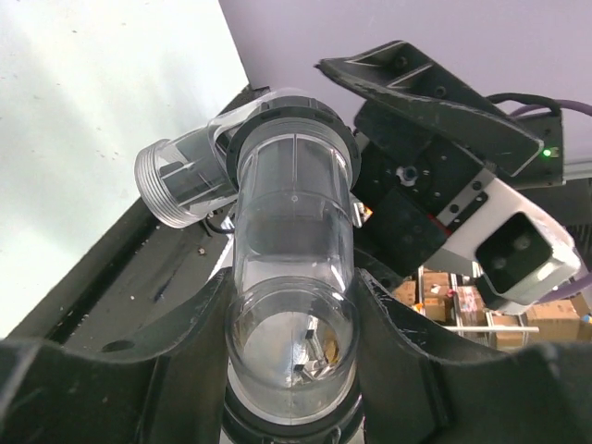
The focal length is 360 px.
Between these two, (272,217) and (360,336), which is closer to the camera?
(360,336)

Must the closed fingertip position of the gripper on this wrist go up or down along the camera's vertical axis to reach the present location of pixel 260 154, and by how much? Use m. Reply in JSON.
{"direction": "up", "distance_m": 0.048}

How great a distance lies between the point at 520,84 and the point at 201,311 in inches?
31.00

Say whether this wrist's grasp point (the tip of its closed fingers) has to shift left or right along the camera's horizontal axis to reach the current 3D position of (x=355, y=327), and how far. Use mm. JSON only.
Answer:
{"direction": "right", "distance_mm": 20}

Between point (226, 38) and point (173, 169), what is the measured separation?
52.2 centimetres

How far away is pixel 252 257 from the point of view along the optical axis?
12.8 centimetres

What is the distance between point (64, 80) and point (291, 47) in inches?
19.13

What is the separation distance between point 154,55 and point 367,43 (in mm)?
413

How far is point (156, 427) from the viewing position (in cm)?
6.2

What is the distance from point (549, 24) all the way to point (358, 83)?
652 millimetres

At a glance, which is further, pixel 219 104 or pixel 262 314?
pixel 219 104

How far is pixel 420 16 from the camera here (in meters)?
0.641

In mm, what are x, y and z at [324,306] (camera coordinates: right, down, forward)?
(8, 25, 112)

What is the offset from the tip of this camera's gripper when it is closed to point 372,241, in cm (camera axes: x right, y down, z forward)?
(5.2, -0.6, 10.1)

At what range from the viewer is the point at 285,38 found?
712 millimetres

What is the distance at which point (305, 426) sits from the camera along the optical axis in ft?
0.384

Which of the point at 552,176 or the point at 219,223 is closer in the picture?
the point at 552,176

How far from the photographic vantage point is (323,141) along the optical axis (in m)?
0.159

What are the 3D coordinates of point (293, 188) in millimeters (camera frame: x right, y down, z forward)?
(-2, -14, 141)

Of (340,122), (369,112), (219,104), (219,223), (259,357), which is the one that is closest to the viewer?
(259,357)

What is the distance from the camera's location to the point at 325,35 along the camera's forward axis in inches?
27.39

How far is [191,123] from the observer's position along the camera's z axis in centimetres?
52.8

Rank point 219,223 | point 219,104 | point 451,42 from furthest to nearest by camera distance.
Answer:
1. point 451,42
2. point 219,104
3. point 219,223

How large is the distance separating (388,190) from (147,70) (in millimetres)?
365

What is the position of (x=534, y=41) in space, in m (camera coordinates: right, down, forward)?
(0.412, -0.322, 0.627)

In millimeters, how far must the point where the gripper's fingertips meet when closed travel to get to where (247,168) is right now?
49

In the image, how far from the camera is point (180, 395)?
6.9 cm
